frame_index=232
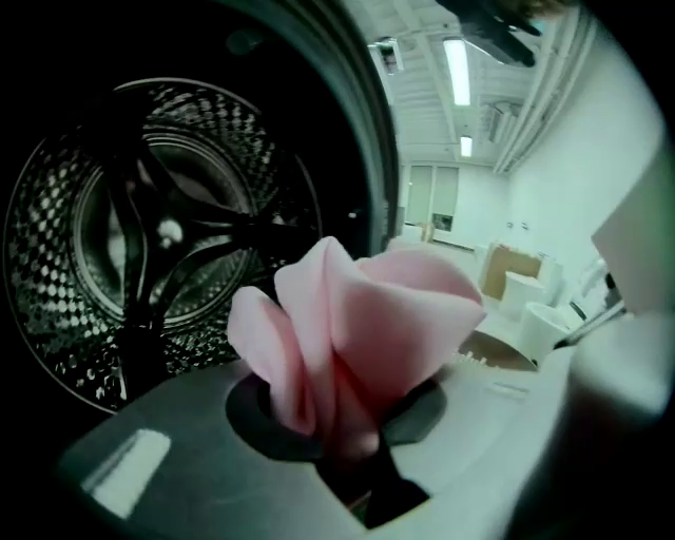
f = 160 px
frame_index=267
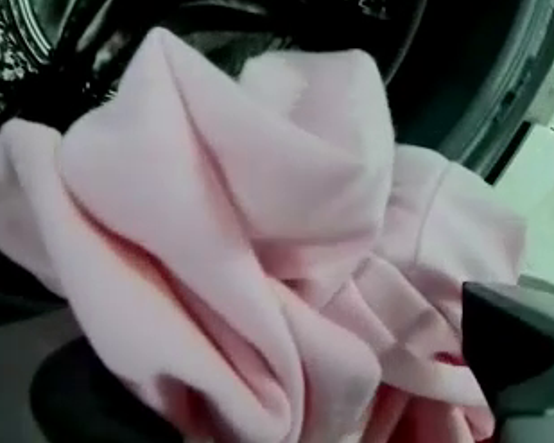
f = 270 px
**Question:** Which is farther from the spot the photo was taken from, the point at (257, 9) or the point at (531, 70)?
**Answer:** the point at (257, 9)

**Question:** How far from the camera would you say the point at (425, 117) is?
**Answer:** 166 mm

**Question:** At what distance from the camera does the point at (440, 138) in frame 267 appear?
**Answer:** 158 mm

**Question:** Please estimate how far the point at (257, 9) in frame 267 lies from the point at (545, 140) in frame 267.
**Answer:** 2990 mm

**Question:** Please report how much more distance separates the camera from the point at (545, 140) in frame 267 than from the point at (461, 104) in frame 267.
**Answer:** 1602 mm

